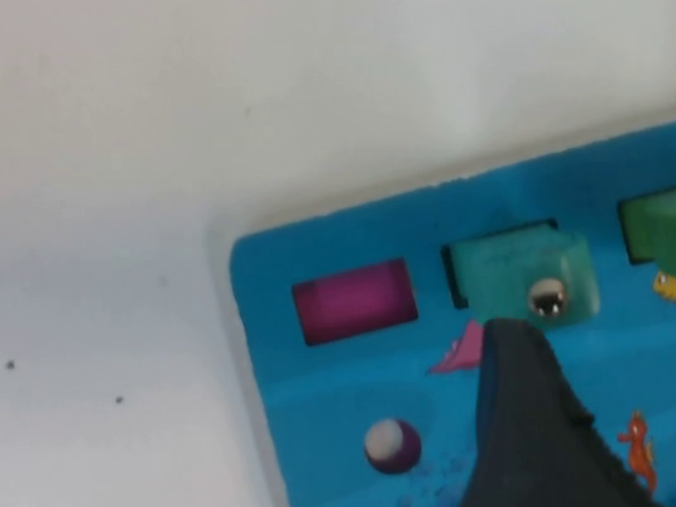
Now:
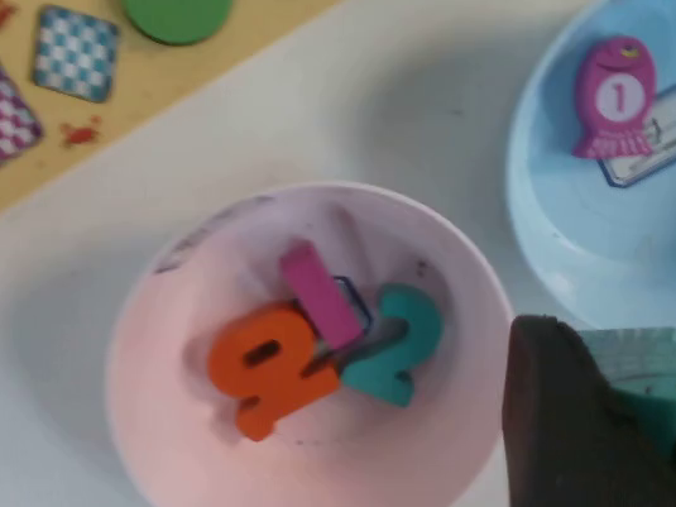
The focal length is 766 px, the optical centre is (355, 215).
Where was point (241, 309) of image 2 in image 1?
out of view
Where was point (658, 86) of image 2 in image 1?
out of view
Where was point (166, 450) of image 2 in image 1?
out of view
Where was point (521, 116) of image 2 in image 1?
out of view
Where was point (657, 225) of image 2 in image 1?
out of view
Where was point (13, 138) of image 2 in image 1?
out of view
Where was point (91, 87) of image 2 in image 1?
out of view
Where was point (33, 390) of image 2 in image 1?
out of view
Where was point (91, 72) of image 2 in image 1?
out of view
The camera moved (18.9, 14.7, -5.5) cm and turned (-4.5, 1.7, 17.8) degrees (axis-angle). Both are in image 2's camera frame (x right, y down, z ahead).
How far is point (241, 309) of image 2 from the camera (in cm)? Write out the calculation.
In image 1: out of view, so can't triangulate
Depth ~ 26.4 cm
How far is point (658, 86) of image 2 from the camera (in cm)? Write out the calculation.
In image 1: out of view, so can't triangulate
Depth ~ 25.6 cm
